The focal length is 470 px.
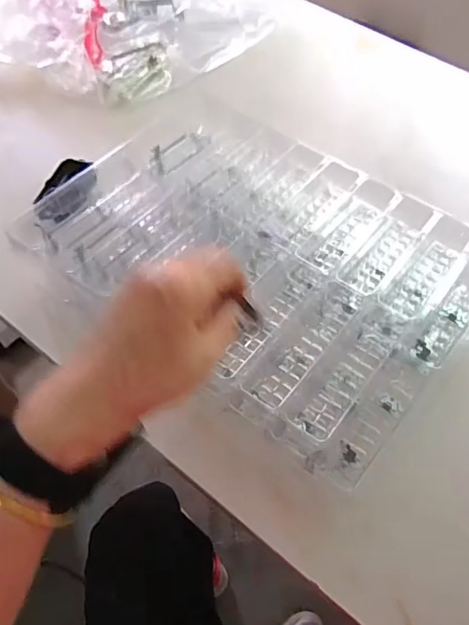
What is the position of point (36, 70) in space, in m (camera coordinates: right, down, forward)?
(-0.318, -0.385, 0.861)

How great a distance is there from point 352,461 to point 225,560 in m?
0.75

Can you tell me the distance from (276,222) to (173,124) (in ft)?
0.71

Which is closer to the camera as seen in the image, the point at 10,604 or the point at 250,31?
the point at 10,604

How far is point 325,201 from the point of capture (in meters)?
0.61

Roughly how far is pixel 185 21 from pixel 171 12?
2.9cm

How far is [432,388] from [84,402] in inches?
15.01

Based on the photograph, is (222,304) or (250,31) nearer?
(222,304)

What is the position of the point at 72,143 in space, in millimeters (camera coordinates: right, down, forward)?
(-246, -251, 792)

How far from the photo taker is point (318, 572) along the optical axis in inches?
15.84

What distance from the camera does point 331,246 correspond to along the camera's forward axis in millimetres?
563

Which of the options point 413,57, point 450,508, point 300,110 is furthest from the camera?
point 413,57

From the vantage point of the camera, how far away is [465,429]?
0.49m

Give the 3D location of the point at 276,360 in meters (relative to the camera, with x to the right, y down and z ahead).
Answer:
(0.045, 0.051, 0.479)

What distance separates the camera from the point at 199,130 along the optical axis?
2.259ft

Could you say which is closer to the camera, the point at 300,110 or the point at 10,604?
the point at 10,604

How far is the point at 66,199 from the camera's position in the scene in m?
0.59

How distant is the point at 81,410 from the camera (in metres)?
0.26

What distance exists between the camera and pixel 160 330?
0.27 m

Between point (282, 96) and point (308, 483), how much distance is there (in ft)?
2.20

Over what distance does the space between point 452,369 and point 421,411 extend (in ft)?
0.20

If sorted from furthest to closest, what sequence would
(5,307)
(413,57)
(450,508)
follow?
(413,57)
(5,307)
(450,508)

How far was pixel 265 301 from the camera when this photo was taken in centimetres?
52.2
